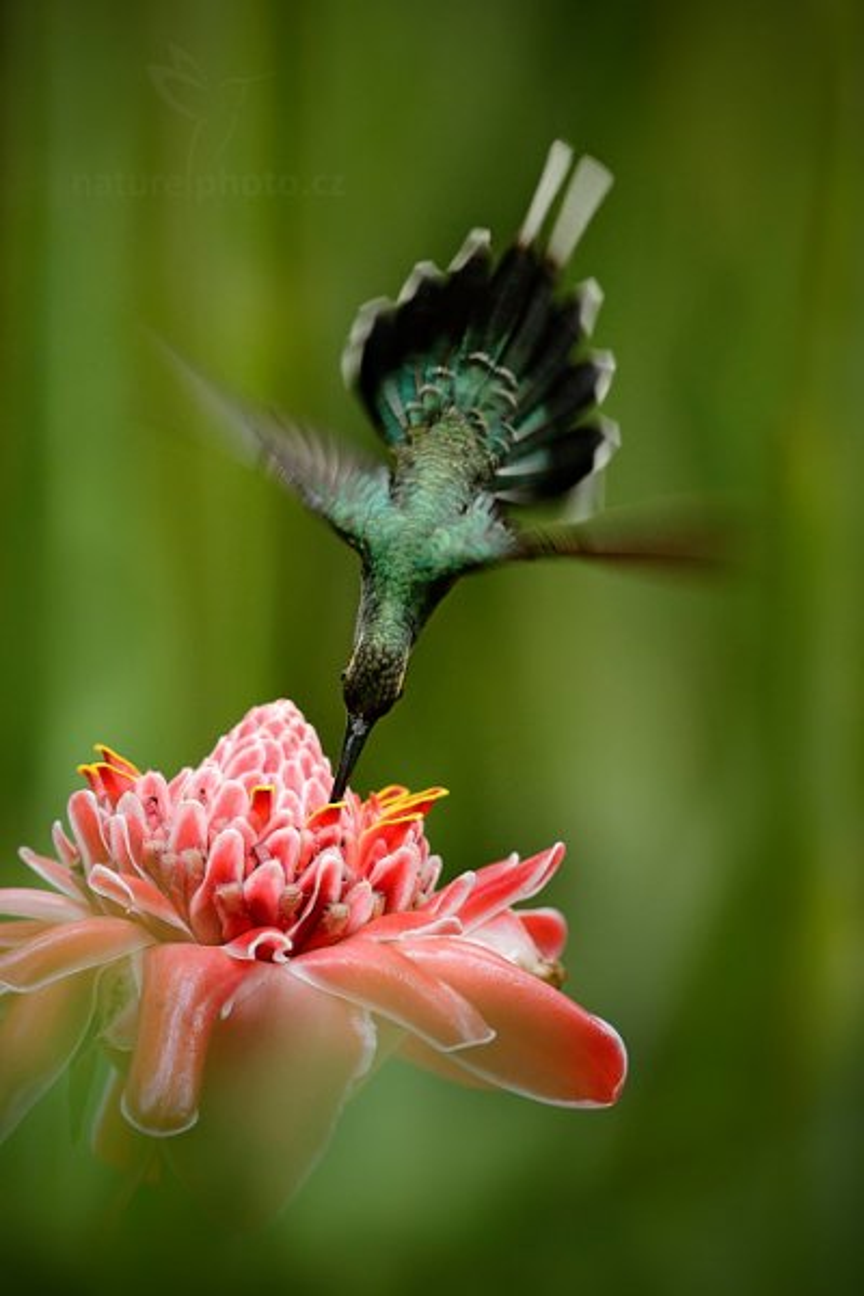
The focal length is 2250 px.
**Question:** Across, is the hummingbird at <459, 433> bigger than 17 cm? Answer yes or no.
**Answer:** no

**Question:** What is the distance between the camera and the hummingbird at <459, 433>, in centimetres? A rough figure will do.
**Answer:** 39

